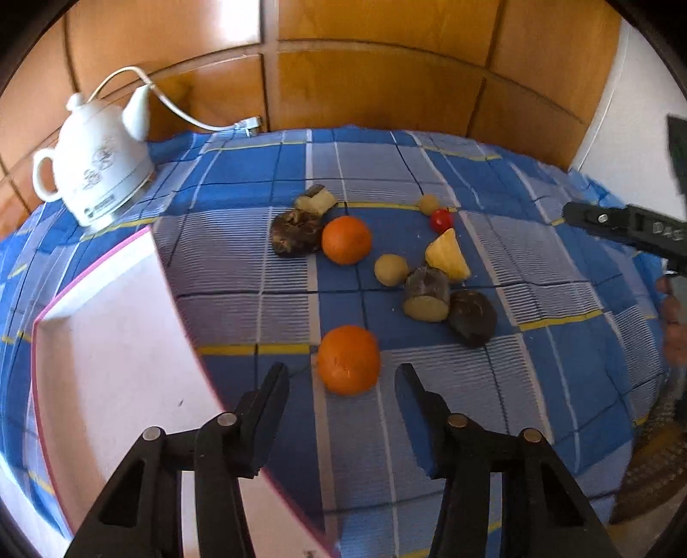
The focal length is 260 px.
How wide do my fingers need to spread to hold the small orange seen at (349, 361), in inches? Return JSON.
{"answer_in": 1.4}

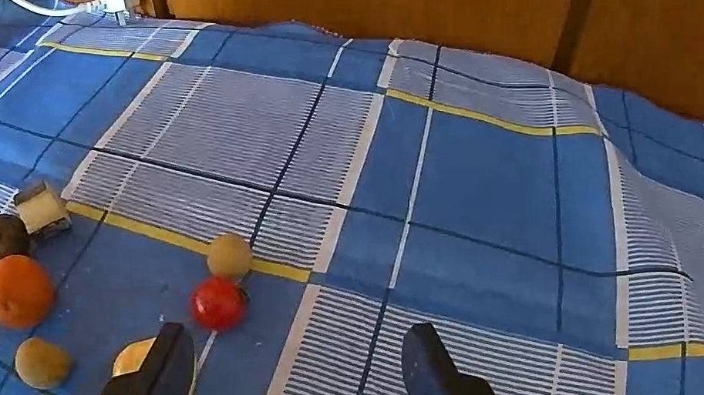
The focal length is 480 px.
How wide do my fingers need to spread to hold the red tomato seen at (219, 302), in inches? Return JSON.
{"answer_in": 1.0}

